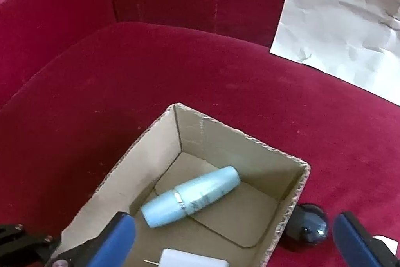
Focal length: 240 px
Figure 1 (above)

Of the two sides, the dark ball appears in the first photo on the right.
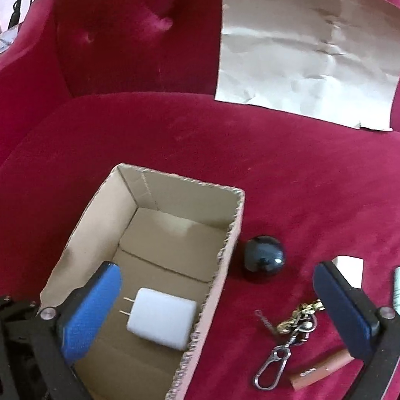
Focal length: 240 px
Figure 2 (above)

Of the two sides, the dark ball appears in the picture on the right.
